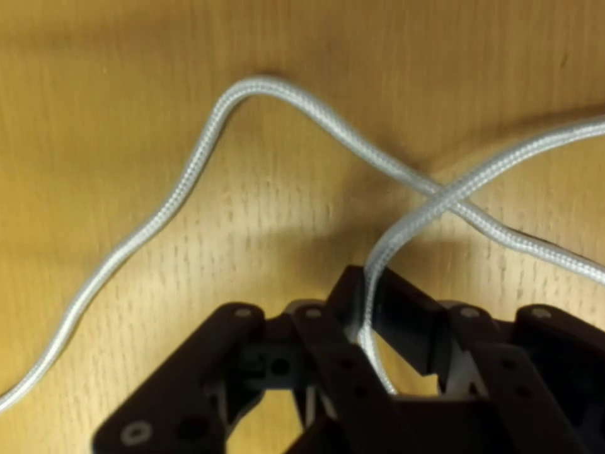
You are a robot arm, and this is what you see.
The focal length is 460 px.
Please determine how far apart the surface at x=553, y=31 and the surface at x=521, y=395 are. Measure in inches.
~5.2in
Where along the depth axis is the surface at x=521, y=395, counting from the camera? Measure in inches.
~3.5in
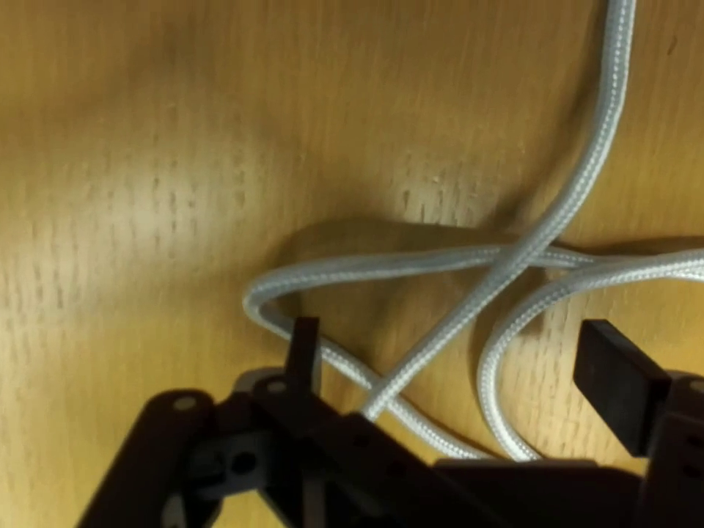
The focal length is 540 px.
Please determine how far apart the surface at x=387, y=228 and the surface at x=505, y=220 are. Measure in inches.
~1.4in
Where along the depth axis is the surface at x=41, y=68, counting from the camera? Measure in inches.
~5.5in
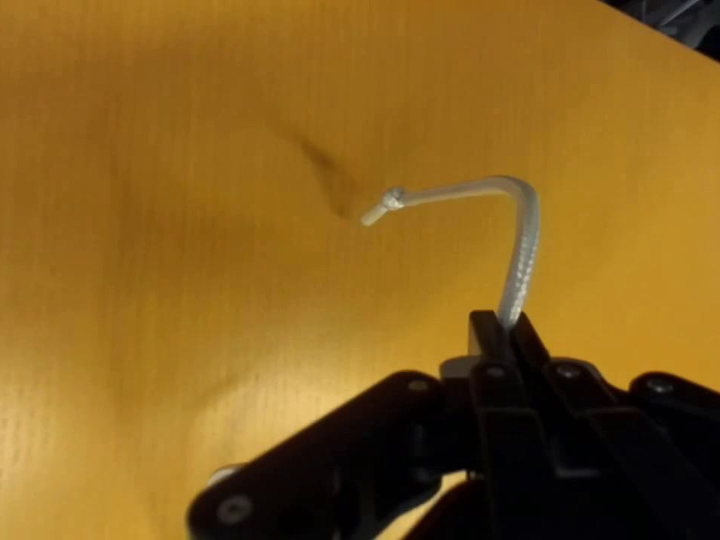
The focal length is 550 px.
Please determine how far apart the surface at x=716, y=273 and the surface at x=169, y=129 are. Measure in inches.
~16.3in
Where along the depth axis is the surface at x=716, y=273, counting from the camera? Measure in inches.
~16.7in
